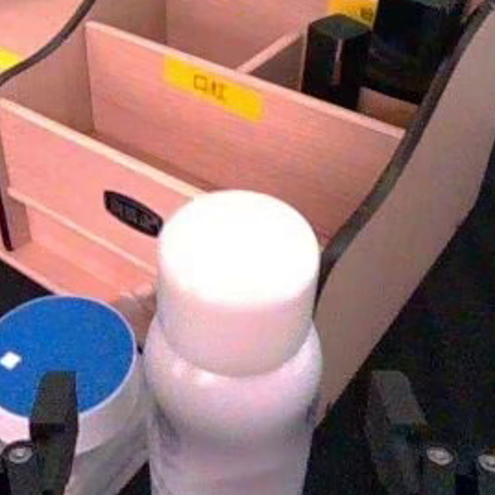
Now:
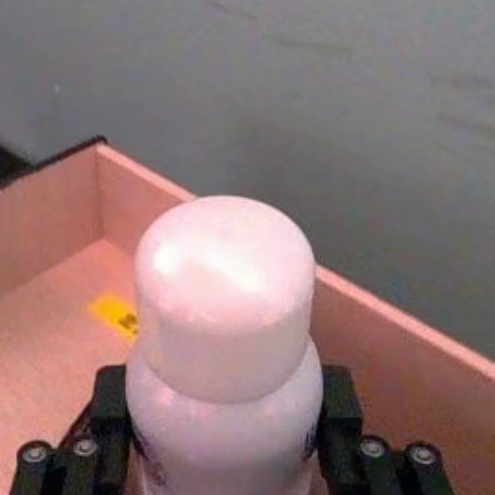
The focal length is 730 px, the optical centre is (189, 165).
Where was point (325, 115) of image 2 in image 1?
out of view
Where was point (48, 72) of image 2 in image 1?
out of view
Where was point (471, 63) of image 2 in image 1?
out of view
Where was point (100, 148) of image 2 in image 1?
out of view
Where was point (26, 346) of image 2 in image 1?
out of view
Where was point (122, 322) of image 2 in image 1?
out of view
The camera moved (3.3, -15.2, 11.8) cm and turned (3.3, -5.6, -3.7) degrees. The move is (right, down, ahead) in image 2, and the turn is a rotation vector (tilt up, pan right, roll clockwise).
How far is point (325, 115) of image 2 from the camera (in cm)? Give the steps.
Match in image 1: out of view, so can't triangulate
Depth ≈ 35.5 cm
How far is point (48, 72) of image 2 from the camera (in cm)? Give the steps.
Match in image 1: out of view, so can't triangulate
Depth ≈ 51.7 cm
